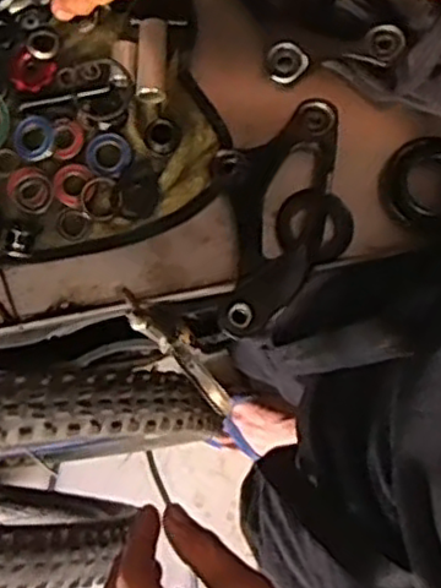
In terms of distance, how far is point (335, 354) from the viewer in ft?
1.672

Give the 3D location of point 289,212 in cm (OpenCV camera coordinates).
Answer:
(4.4, -5.4, 51.0)

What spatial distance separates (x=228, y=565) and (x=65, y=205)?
23.1 centimetres

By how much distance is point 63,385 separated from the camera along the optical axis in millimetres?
736

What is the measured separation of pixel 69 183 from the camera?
0.501 metres

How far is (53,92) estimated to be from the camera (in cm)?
50.1

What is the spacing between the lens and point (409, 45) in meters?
0.498

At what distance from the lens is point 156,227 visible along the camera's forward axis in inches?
20.06

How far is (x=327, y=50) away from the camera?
510 mm

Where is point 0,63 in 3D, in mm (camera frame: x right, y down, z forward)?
(-149, -156, 498)

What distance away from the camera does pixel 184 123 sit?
0.504 metres

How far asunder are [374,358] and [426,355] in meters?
0.049

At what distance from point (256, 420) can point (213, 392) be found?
765 mm

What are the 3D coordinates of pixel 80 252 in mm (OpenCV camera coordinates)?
(-92, -27, 504)

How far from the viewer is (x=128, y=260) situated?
509 millimetres

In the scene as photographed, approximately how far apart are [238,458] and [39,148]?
939 mm

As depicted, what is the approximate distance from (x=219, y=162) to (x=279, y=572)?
1.151 ft

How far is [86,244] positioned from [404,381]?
21.2 cm
